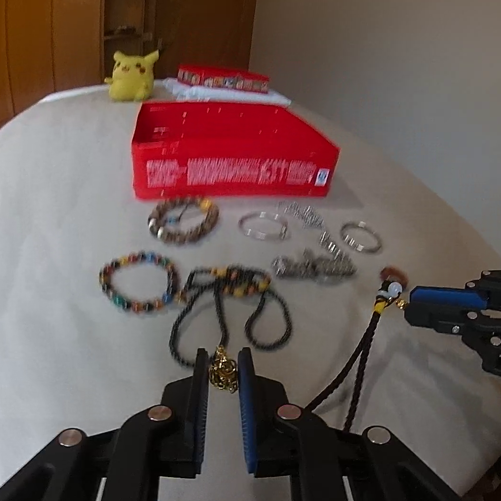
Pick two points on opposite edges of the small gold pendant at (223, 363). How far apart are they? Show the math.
Actual size ≈ 1.9 cm
Edges: (223, 347), (223, 389)
Size in the image = 389 - 347 = 42 px
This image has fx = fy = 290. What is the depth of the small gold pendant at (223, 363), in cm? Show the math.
Depth = focal length × actual size / size in the image = 290 × 1.9 / 42 = 13.1 cm
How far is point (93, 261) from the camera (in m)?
0.242
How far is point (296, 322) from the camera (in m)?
0.216
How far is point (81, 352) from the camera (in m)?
0.180
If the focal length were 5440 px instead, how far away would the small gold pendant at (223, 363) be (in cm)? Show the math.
Depth = focal length × actual size / size in the image = 5440 × 1.9 / 42 = 246.1 cm
